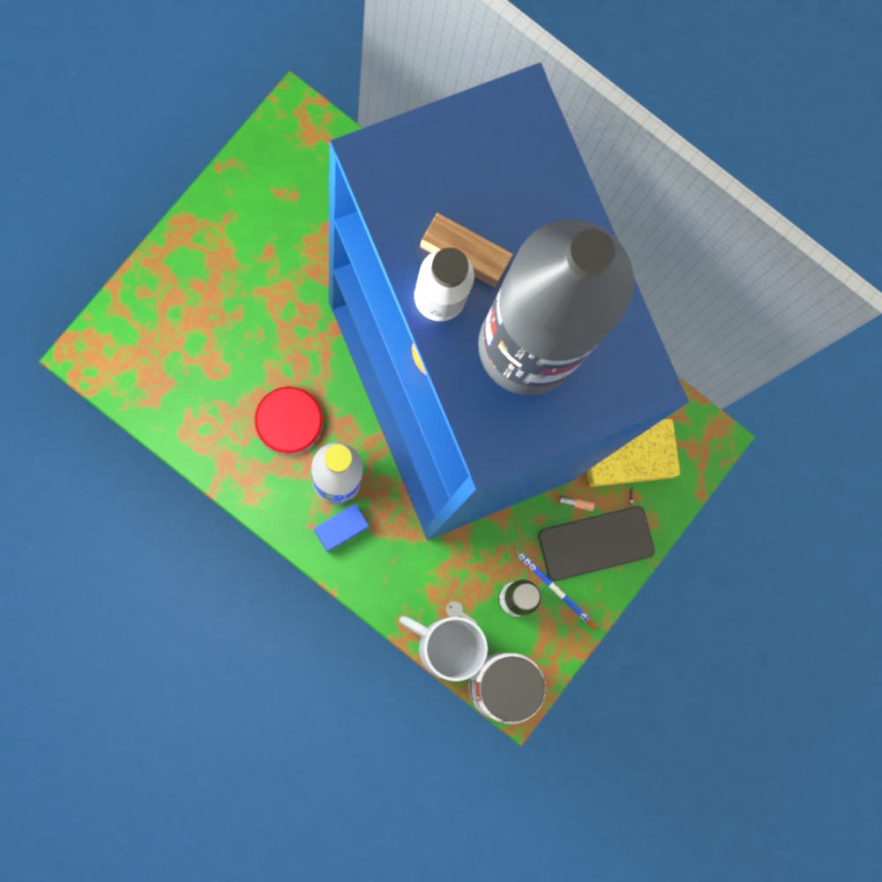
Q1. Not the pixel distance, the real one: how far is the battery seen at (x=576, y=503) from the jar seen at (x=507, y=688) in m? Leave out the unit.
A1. 0.28

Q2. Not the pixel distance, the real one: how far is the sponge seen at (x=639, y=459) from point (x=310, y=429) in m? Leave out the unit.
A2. 0.41

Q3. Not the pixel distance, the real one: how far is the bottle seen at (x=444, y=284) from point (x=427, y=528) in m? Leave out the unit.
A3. 0.67

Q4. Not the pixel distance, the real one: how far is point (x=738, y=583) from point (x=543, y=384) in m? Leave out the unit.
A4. 1.40

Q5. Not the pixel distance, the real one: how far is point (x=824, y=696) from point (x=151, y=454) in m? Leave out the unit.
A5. 1.21

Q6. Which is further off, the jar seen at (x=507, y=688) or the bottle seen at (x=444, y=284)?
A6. jar

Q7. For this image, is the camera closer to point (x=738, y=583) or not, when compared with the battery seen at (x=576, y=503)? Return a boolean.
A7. false

